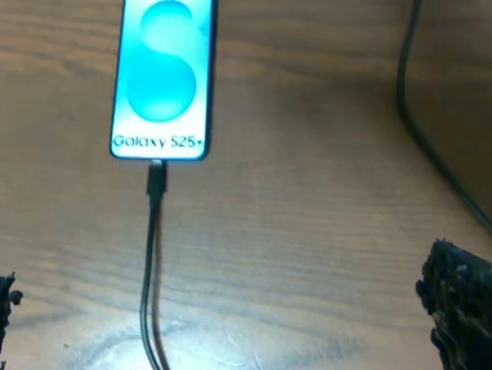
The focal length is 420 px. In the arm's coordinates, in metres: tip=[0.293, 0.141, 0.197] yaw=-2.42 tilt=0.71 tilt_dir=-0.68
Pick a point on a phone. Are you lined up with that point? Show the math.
Phone: pixel (160, 123)
Where the gripper would land if lowered vertically: (243, 271)
Error right in the image ≈ -0.059 m
Error up in the image ≈ 0.107 m
Image right, in the arm's axes = (cos(yaw), sin(yaw)) = (cos(-2.42), sin(-2.42)) = (-0.751, -0.661)
Image up, in the arm's axes = (-sin(yaw), cos(yaw)) = (0.661, -0.751)
Move = error right · image right + error up · image up = -0.059 · (-0.751, -0.661) + 0.107 · (0.661, -0.751) = (0.115, -0.041) m
Target = tip + move = (0.293, 0.141) + (0.115, -0.041) = (0.408, 0.100) m
Length of the move = √(0.115² + (-0.041)²) = 0.122 m
Lined up (within 0.02 m)? 0.122 ≥ 0.02, so no
